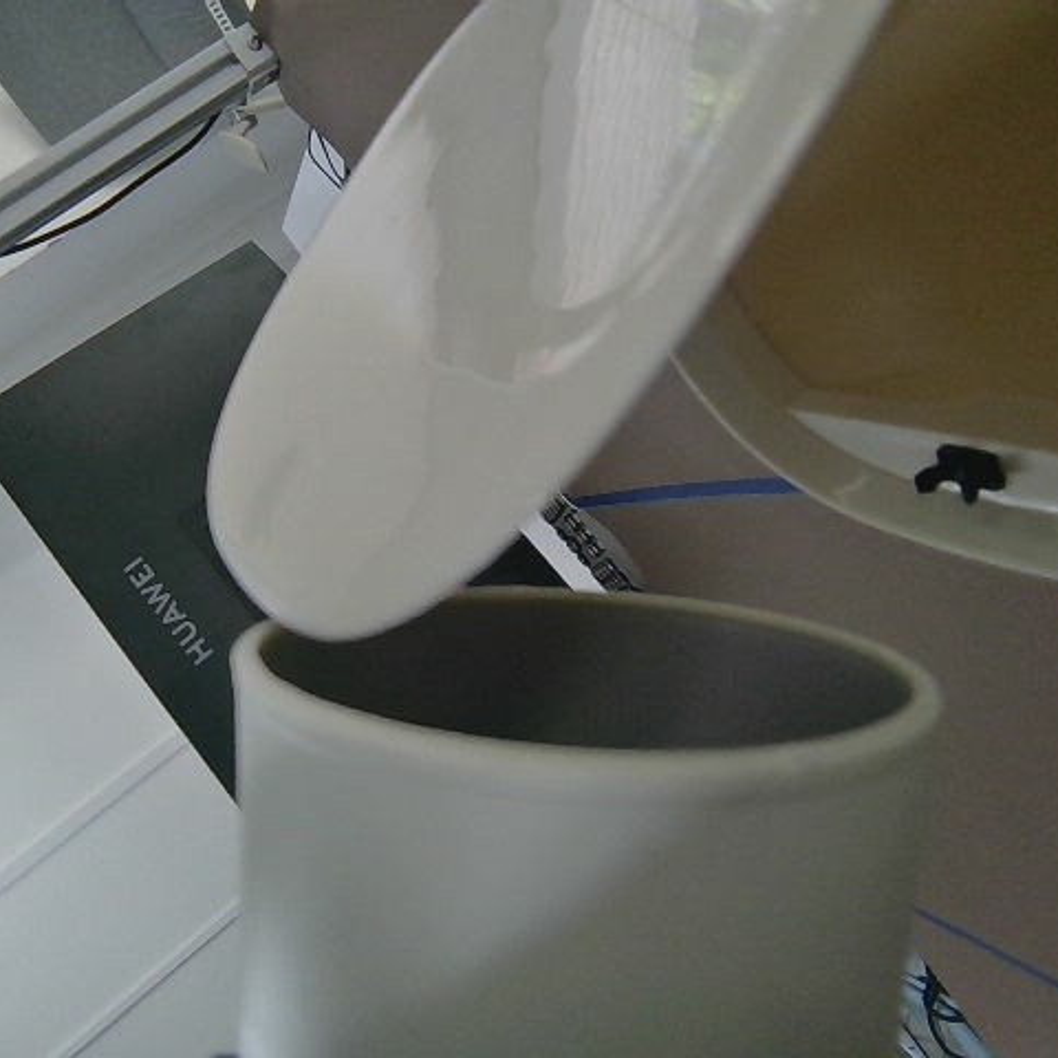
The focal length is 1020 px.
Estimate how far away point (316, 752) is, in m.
0.098
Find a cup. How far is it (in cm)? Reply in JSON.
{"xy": [556, 825], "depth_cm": 8.6}
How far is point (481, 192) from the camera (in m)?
0.130
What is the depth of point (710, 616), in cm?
15.2
